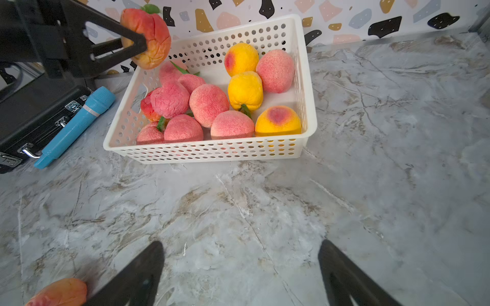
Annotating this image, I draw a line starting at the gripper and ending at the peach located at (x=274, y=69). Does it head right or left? right
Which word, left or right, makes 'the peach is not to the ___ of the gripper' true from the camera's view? left
